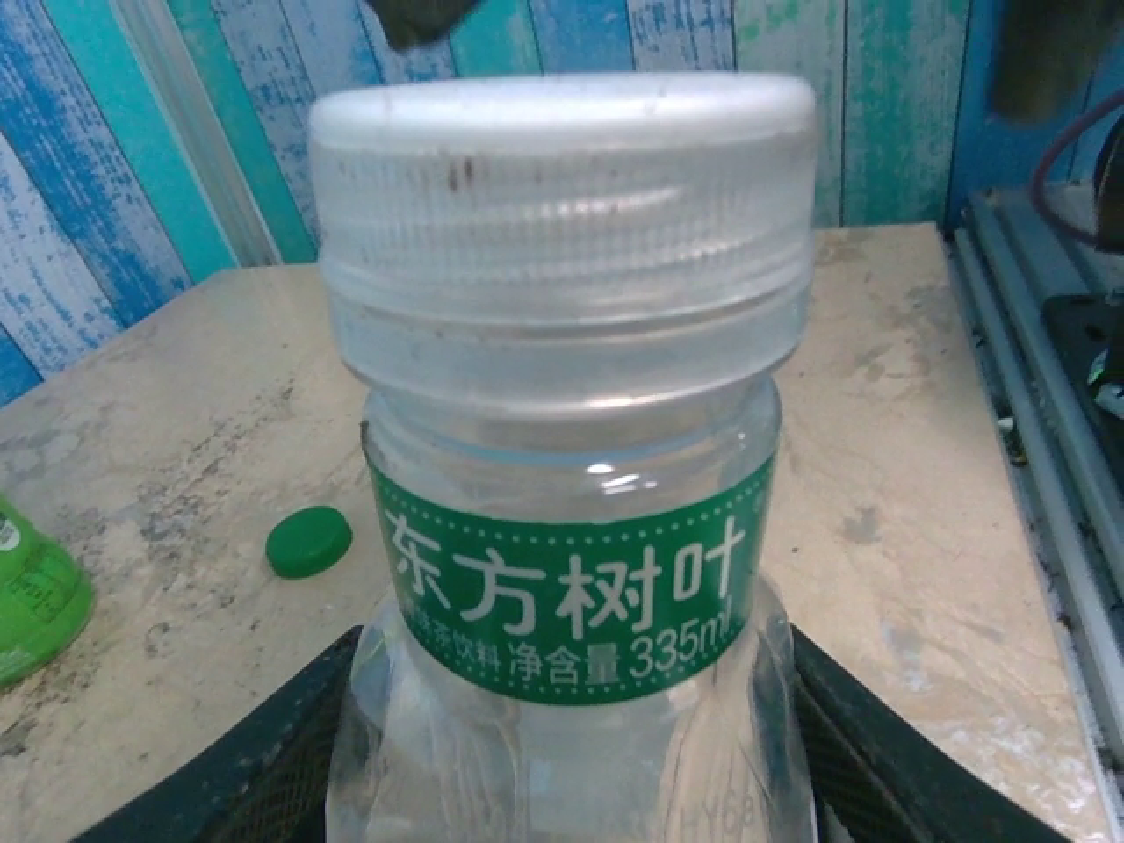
The physical width of the dark green cap at <309, 540> comes out to 39mm.
A straight line from the green bottle at <44, 587> to the dark green cap at <309, 540> would be 112mm long.
Along the camera's viewing axis, the green bottle is 299mm out.
In camera coordinates, the dark green cap at <309, 540> has a depth of 327mm.
